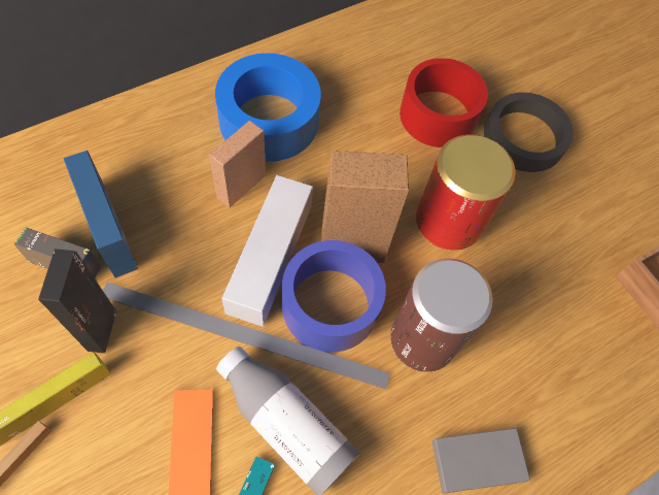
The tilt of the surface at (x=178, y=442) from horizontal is 0 degrees.
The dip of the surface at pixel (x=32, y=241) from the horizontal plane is 0 degrees.
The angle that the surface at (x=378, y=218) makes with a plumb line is 0 degrees.
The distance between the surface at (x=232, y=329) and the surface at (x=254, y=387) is 0.09 m.
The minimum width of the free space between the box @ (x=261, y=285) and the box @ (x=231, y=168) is 0.03 m.
